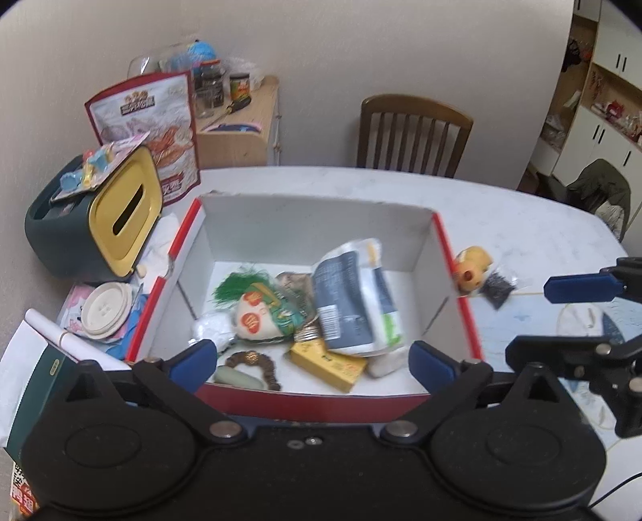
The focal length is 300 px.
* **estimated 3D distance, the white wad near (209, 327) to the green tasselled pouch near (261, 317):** 0.058 m
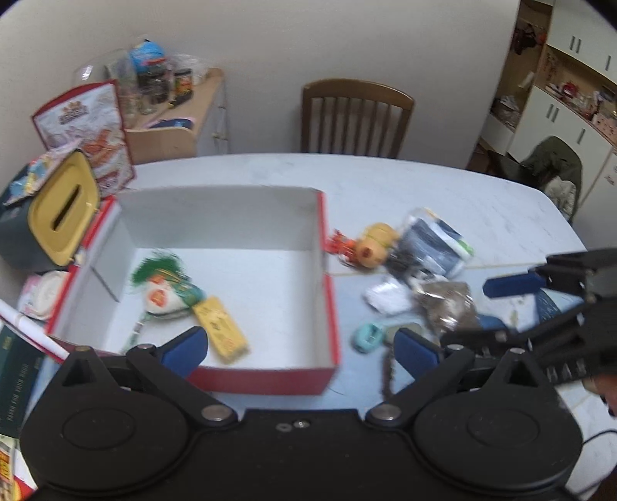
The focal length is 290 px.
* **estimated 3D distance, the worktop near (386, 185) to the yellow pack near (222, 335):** 0.365 m
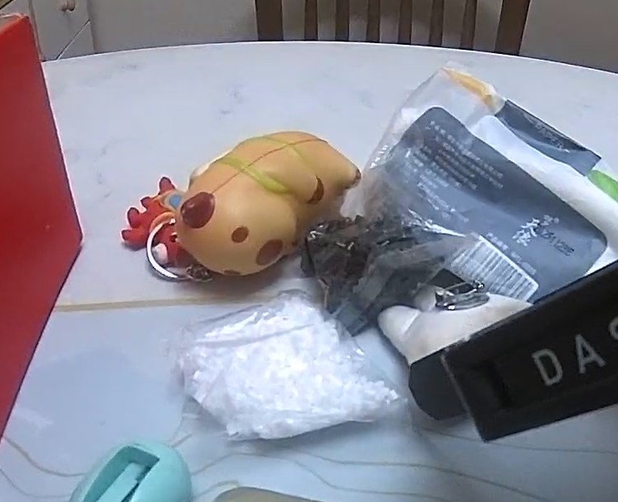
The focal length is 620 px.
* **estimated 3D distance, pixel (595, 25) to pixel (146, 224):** 0.967 m
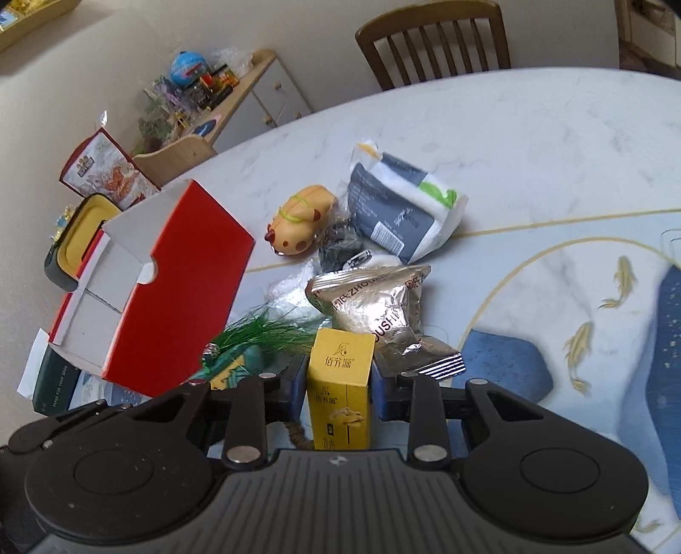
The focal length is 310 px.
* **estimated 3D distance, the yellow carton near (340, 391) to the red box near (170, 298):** 0.206 m
